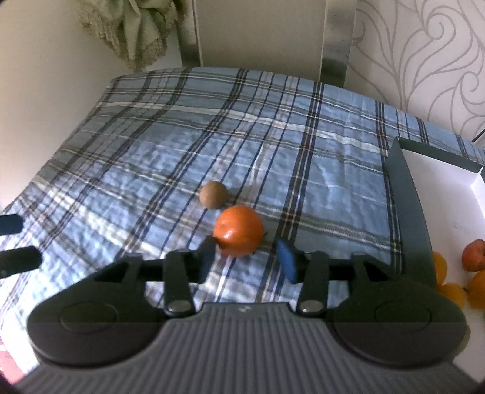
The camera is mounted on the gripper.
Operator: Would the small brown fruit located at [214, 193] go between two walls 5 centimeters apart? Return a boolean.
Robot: true
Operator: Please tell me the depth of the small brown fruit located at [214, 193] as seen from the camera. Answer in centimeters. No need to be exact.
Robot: 20
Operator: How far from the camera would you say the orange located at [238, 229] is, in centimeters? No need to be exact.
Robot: 14
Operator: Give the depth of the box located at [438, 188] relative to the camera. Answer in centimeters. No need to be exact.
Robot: 20
